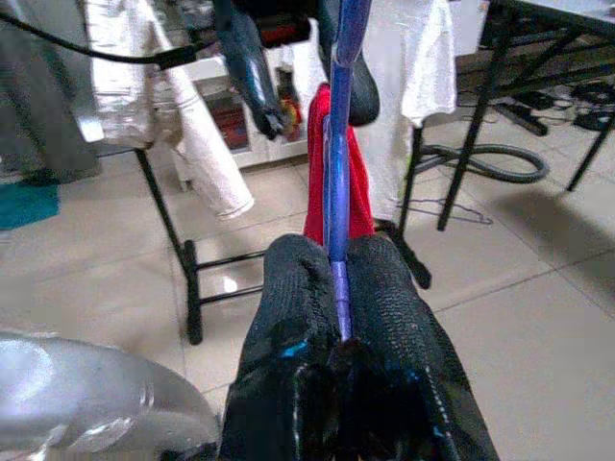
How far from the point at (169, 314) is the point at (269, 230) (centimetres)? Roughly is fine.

42 cm

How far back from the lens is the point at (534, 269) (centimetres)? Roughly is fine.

112 cm

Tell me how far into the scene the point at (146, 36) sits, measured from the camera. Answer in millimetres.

622 mm

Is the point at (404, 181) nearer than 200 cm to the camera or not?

Yes

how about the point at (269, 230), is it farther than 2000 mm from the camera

No

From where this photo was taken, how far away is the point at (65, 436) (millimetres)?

333 mm

